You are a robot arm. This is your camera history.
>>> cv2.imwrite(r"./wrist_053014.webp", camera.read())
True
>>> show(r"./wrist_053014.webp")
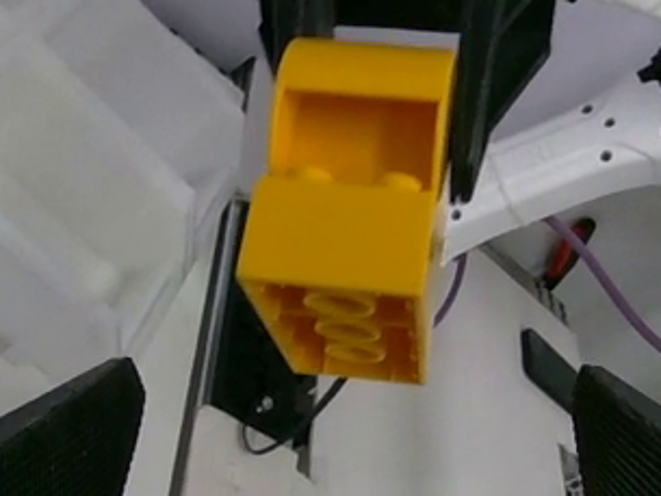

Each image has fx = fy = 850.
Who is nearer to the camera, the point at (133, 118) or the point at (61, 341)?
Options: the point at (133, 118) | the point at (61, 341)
the point at (61, 341)
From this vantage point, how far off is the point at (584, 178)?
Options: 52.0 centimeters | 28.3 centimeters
52.0 centimeters
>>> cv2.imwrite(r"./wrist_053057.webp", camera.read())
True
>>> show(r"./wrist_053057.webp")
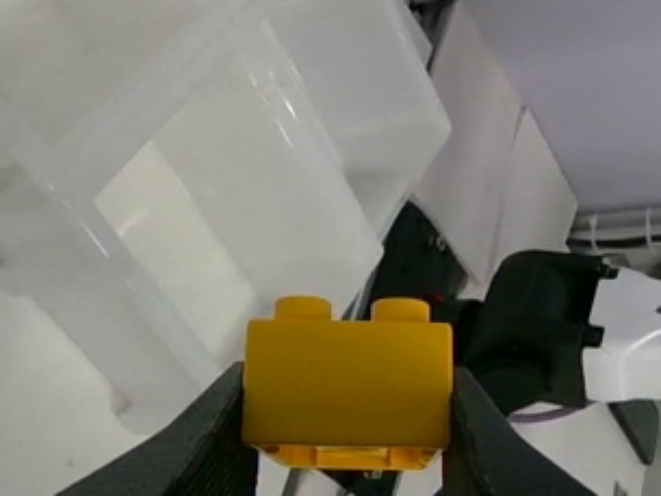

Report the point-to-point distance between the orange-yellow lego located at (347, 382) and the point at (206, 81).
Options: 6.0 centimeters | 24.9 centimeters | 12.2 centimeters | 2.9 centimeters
24.9 centimeters
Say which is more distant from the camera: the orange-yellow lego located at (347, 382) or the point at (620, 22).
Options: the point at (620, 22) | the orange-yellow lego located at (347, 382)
the point at (620, 22)
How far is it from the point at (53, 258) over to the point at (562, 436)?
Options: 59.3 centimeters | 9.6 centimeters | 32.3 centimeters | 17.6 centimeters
59.3 centimeters
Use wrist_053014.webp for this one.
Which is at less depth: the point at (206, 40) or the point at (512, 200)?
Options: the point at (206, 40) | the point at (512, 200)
the point at (512, 200)
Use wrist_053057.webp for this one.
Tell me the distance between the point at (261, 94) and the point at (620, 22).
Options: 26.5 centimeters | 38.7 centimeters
38.7 centimeters
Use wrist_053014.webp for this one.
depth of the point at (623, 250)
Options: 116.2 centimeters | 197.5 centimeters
116.2 centimeters
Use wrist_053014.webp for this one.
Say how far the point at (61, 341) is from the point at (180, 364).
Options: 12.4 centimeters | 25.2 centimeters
12.4 centimeters
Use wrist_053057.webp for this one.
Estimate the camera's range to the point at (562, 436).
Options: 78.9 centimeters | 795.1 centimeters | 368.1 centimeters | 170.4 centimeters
78.9 centimeters
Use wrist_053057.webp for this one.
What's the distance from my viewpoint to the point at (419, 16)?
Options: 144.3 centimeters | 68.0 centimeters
68.0 centimeters
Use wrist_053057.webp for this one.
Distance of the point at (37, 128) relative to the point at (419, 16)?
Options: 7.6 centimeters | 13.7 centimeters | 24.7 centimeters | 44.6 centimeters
44.6 centimeters
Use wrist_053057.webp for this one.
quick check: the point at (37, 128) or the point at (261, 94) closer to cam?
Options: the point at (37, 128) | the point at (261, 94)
the point at (37, 128)
